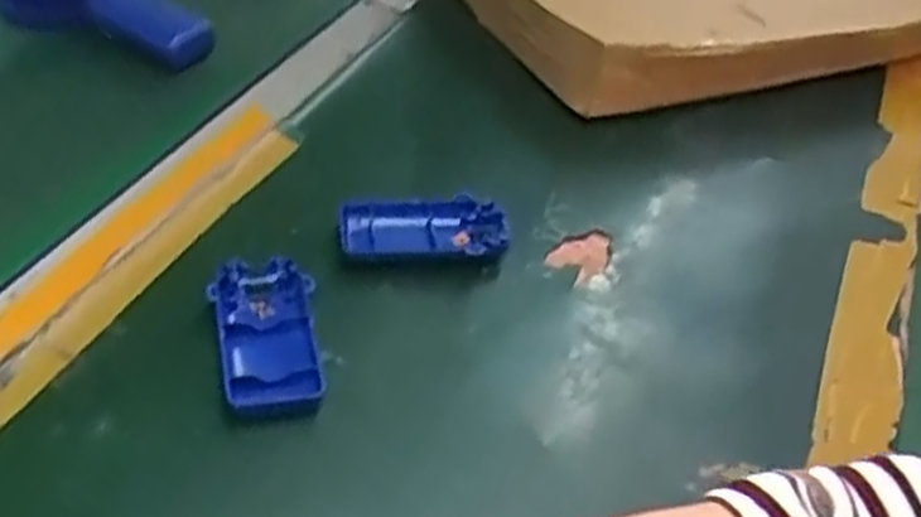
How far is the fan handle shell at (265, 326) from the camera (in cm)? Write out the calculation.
Endpoints: (273, 256), (272, 413)
Actual span ≈ 7.6 cm
Span in the image = √((273 − 272)² + (413 − 256)²) = 157 px
Focal length ≈ 960 px
Depth = focal length × actual span ÷ span in the image = 960 × 7.6 ÷ 157 = 46.5 cm
